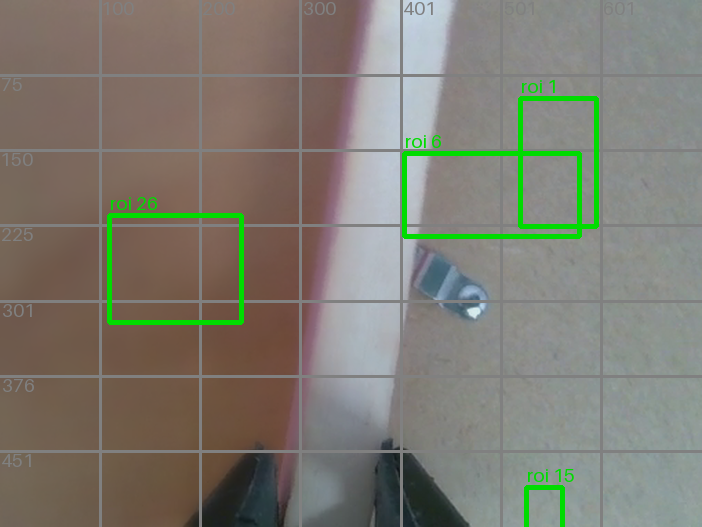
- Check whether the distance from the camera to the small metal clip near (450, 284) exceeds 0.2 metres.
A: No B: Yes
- A: No
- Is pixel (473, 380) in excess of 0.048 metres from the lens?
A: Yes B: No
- A: Yes
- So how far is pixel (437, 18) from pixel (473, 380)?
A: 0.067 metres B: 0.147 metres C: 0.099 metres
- A: 0.067 metres
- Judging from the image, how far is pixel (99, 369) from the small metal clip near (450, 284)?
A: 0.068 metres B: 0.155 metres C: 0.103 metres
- A: 0.068 metres
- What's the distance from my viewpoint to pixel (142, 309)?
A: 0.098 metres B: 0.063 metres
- A: 0.098 metres
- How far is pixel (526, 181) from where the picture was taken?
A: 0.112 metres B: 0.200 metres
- A: 0.112 metres
